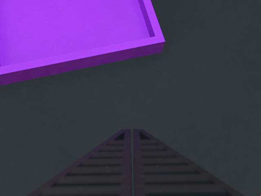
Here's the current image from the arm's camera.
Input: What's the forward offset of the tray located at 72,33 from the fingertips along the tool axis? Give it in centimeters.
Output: About 11.1 centimeters.
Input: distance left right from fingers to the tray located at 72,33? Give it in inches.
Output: Left 2.0 inches.
